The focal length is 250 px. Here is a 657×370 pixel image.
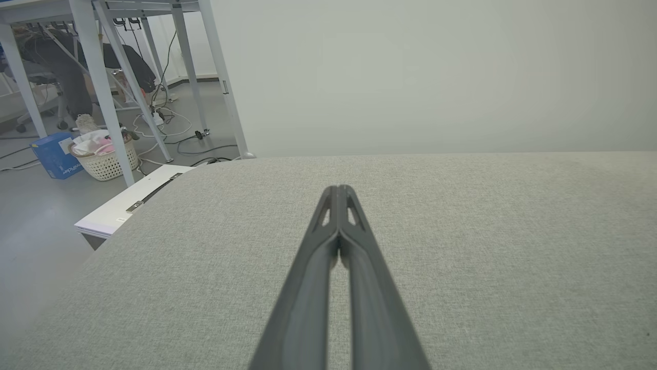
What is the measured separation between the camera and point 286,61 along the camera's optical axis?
60.6 centimetres

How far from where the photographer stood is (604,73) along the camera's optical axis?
1.734ft

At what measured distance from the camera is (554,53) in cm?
52.2

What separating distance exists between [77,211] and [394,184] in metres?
1.381

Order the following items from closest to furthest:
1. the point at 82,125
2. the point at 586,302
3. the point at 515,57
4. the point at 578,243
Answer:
the point at 586,302, the point at 578,243, the point at 515,57, the point at 82,125

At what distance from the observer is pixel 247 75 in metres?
0.637

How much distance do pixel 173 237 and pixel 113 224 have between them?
50.9 cm

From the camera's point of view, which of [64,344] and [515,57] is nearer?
[64,344]

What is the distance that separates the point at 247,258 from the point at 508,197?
0.338 meters

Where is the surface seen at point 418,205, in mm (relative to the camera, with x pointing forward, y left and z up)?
(322, -116, -39)

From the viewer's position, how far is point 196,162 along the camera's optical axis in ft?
4.266

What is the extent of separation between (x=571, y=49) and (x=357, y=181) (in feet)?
1.877

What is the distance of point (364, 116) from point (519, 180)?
0.388 metres

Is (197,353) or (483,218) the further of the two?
(483,218)

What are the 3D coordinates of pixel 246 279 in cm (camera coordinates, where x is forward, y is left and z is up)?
(25.4, 8.4, -10.7)

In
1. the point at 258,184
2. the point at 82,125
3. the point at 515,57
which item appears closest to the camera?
the point at 258,184

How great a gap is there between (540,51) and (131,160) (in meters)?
1.630

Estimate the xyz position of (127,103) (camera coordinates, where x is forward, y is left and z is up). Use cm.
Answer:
(230.1, 189.7, 68.2)

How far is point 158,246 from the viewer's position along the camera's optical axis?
0.306 metres

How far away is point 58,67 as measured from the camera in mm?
1670

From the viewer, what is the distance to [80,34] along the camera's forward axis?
29.43 inches

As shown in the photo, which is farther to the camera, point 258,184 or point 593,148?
point 593,148

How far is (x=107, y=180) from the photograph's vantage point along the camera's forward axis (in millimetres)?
1236
